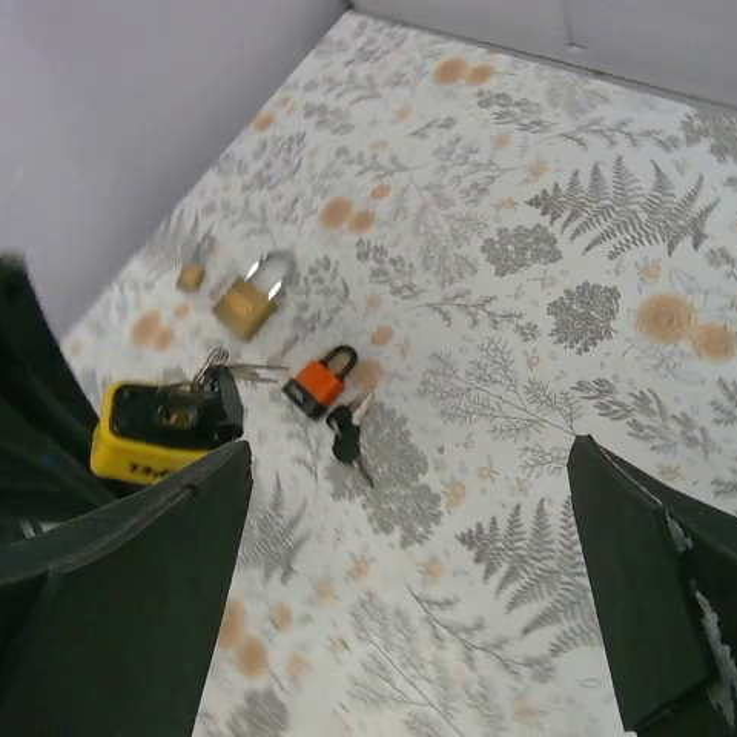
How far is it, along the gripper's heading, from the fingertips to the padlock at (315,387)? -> Something like 25.2 centimeters.
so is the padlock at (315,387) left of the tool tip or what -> yes
